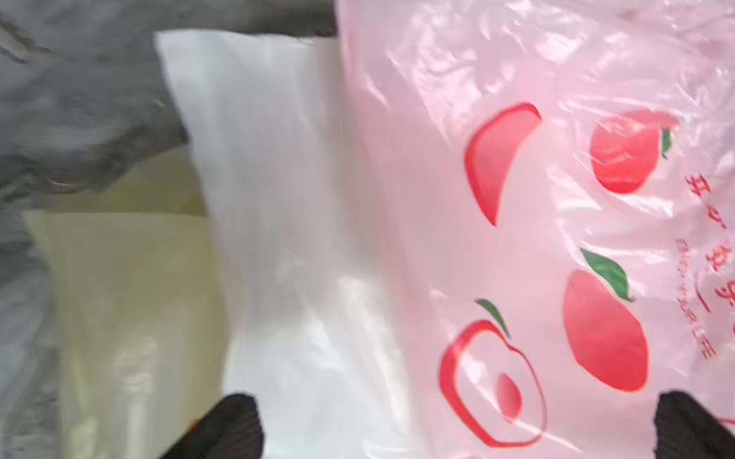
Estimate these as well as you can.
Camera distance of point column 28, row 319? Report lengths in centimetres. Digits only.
26.7
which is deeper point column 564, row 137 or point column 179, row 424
point column 179, row 424
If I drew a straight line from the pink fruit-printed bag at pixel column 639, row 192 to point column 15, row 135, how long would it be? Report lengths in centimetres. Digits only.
30.8
